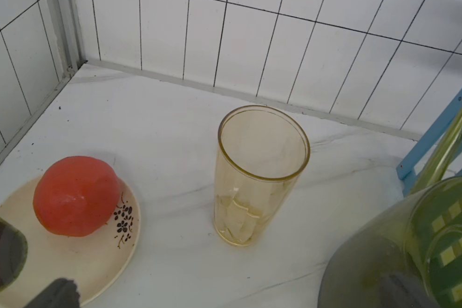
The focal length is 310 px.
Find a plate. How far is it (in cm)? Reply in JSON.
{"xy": [23, 256], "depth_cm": 30.9}
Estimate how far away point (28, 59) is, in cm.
46.9
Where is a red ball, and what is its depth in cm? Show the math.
Location: (78, 188)
Edge pixels: (35, 190), (118, 202)
Apparent size = sqrt((118 - 35)^2 + (202 - 190)^2) = 84 px
Physical size: about 7.9 cm
Distance = focal length * physical size / apparent size = 310 * 7.9 / 84 = 29.2 cm
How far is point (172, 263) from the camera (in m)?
0.327
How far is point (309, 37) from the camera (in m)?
0.469
